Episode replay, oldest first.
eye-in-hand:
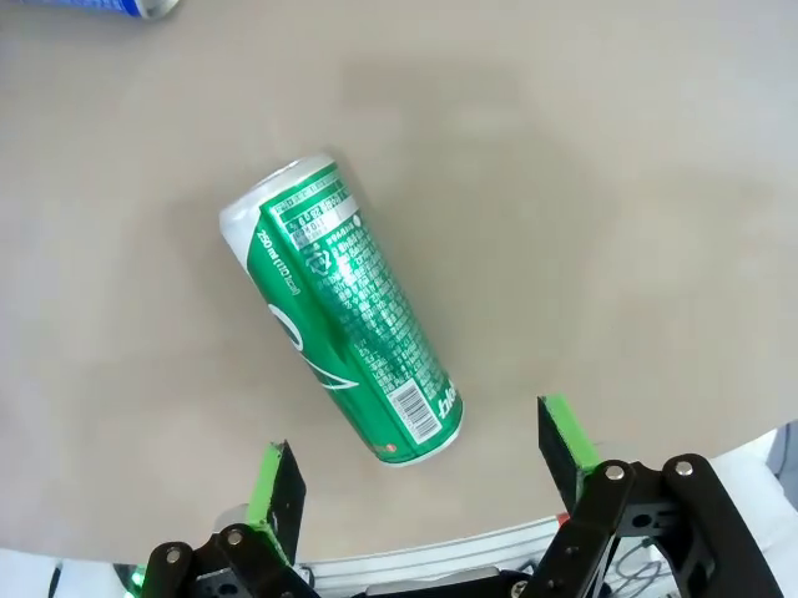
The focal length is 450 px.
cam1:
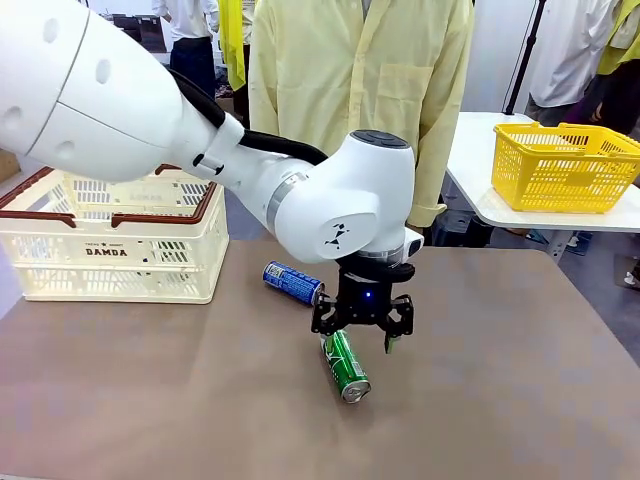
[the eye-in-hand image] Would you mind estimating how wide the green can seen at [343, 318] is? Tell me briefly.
Side to side, the width of the green can seen at [343, 318] is about 4.9 cm.
